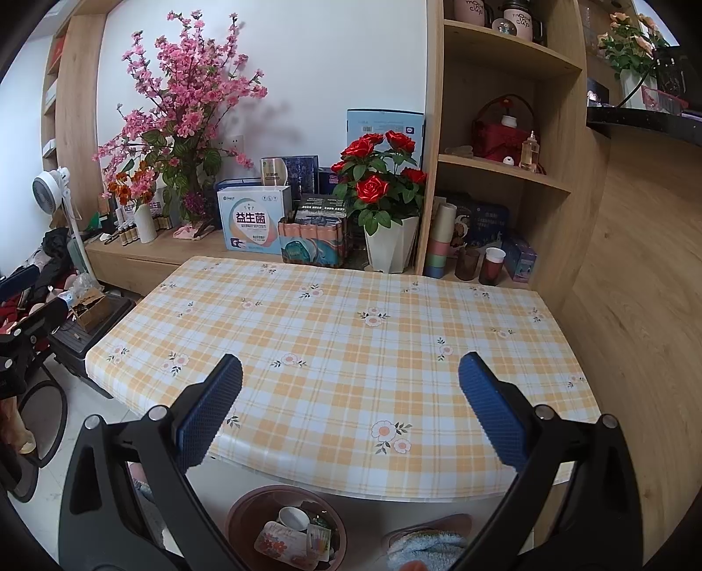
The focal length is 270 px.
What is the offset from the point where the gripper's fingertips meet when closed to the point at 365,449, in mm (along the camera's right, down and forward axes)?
(20, 218, 226)

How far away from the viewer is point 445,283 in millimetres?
755

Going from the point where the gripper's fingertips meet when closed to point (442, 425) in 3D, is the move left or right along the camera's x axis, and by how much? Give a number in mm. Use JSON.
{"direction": "right", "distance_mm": 150}

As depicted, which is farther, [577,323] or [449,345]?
[577,323]

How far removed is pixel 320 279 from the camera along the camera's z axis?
0.758m

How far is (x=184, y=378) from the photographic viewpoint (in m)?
0.437

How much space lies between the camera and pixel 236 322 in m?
0.590

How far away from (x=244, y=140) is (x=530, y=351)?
130.0 cm

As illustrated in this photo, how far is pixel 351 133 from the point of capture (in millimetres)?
870

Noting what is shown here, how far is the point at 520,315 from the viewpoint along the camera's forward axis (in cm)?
63.1

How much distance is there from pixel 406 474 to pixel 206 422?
0.358m

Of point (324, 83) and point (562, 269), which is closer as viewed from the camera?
point (562, 269)

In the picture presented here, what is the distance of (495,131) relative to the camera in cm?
68.2

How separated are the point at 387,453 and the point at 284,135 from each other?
44.59 inches

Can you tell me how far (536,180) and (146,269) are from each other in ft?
5.037

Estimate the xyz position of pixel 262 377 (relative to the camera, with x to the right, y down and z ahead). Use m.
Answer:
(-0.168, 0.178, 0.465)

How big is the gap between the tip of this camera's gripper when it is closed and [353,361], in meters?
0.399

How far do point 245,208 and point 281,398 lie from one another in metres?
0.689

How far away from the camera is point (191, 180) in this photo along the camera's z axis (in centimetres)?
101.9

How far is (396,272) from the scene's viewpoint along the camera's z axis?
2.756 feet

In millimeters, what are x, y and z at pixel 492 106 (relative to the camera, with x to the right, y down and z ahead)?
(481, -599, 693)

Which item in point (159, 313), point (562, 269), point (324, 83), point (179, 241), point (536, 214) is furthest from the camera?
point (179, 241)

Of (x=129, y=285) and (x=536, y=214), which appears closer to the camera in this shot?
(x=536, y=214)

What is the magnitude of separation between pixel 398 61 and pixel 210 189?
0.951m

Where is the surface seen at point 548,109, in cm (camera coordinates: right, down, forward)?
(65.3, -57.0, 57.7)

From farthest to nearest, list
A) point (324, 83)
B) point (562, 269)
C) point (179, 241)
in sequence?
point (179, 241)
point (324, 83)
point (562, 269)

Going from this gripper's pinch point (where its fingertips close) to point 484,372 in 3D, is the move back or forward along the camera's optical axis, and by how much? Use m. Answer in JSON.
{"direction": "back", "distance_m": 0.037}
